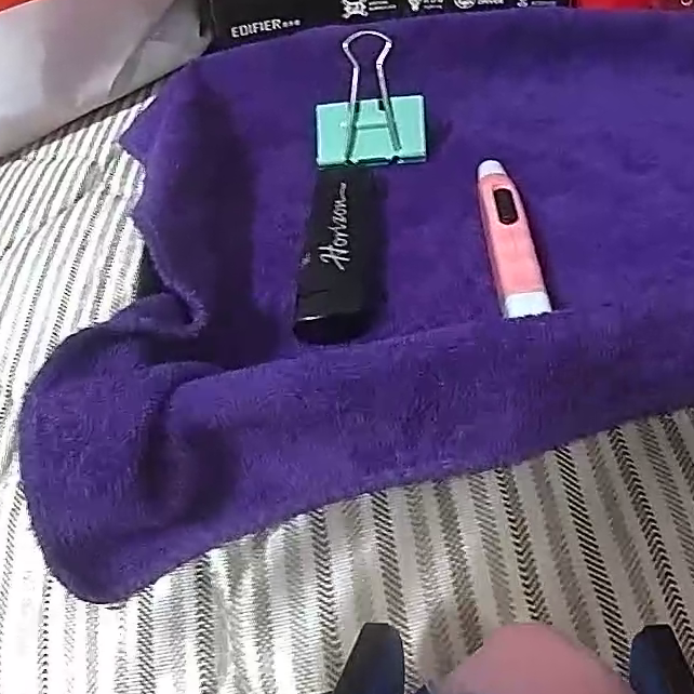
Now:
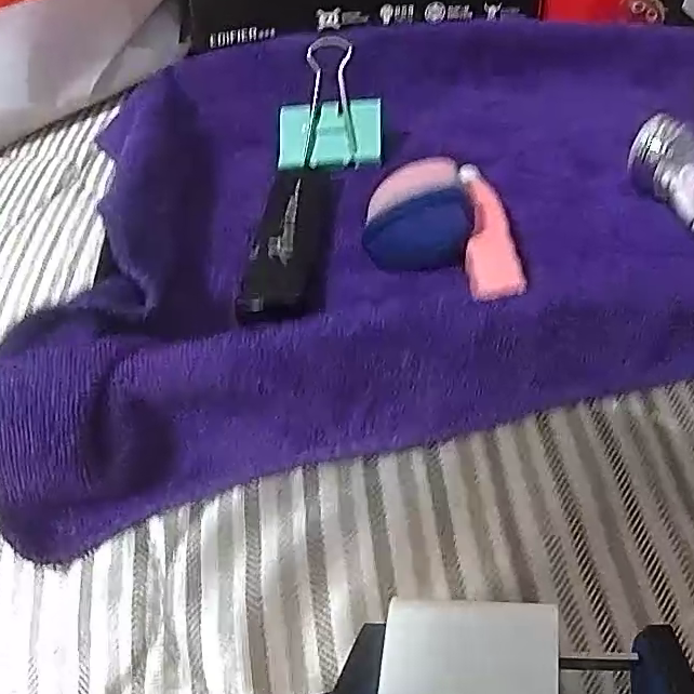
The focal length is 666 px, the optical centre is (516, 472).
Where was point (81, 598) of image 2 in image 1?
[141, 635]
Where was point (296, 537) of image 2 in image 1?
[369, 564]
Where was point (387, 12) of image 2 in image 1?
[415, 0]
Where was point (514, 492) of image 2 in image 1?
[590, 511]
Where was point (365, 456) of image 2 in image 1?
[437, 478]
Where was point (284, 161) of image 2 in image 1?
[324, 160]
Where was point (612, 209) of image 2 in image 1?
[663, 209]
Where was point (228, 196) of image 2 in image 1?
[268, 199]
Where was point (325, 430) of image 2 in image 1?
[395, 452]
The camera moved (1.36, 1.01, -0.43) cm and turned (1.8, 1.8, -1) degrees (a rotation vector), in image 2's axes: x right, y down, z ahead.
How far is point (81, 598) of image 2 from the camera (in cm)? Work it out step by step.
Same point in image 1: (141, 635)
Lens distortion: too large to triangulate
Depth by eye ≈ 13.9 cm
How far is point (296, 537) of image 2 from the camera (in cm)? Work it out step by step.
Same point in image 1: (369, 564)
Lens distortion: too large to triangulate
Depth by eye ≈ 15.5 cm
